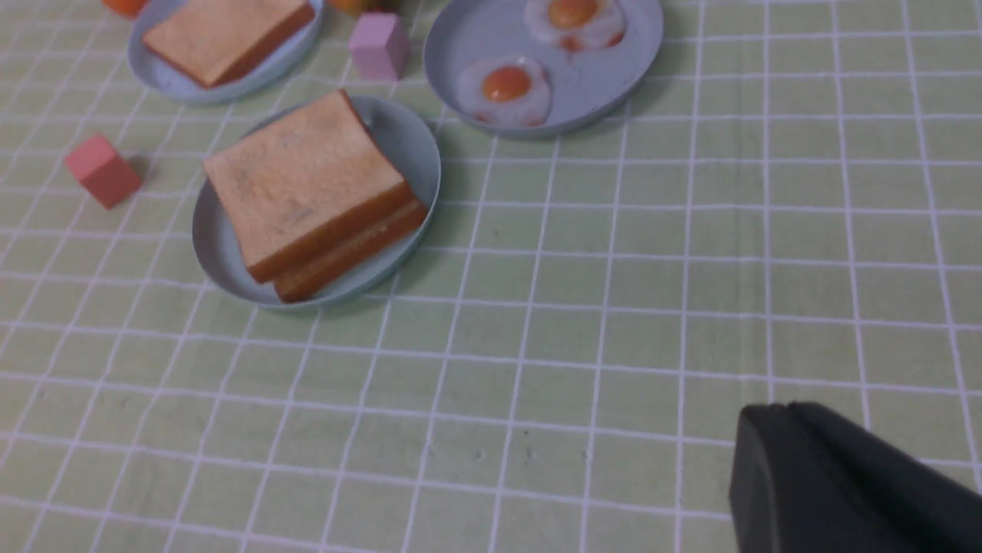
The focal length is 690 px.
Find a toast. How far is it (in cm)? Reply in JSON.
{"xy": [308, 185], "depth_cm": 47.6}
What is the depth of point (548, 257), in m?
0.462
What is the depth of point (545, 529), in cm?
37.3
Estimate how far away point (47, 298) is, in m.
0.528
